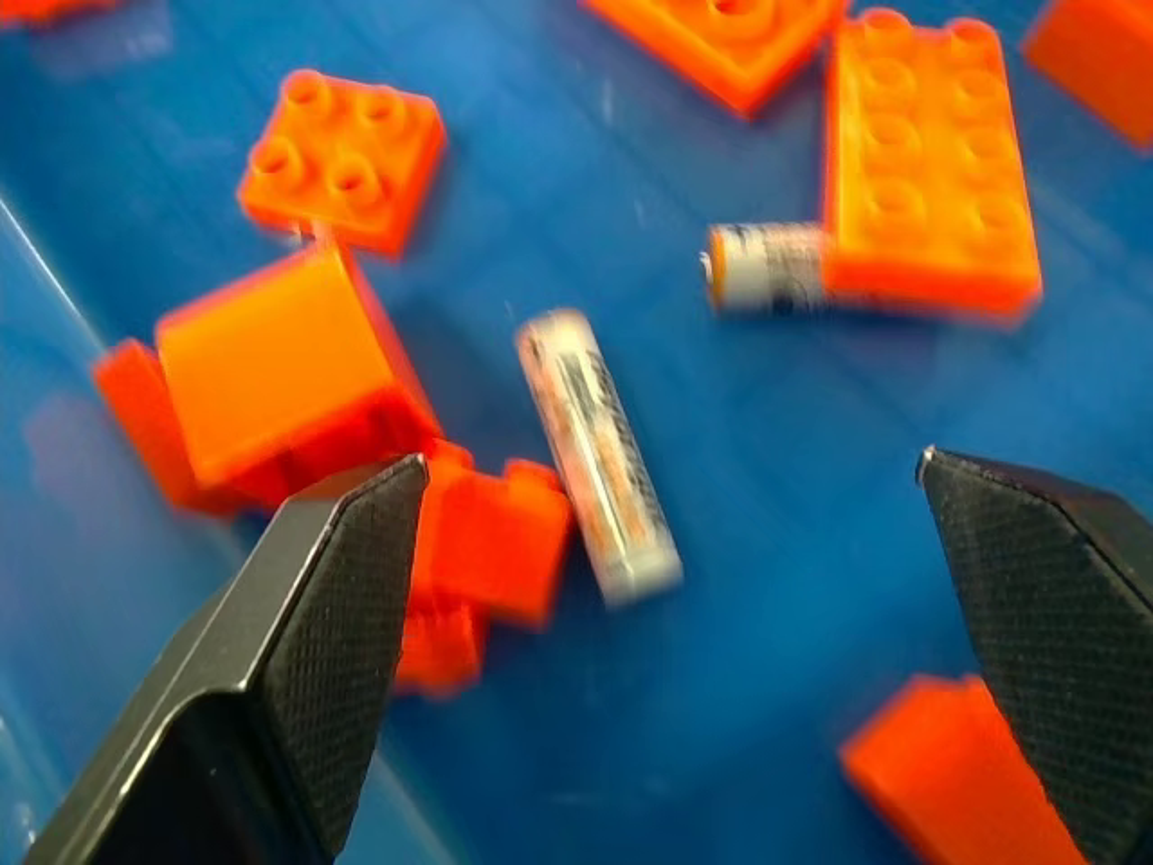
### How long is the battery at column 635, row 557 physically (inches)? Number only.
2.0

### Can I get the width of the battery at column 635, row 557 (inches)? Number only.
0.5

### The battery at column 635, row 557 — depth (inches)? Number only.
4.4

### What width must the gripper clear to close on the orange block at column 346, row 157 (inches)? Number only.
1.3

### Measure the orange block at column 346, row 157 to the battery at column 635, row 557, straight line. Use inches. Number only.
3.7

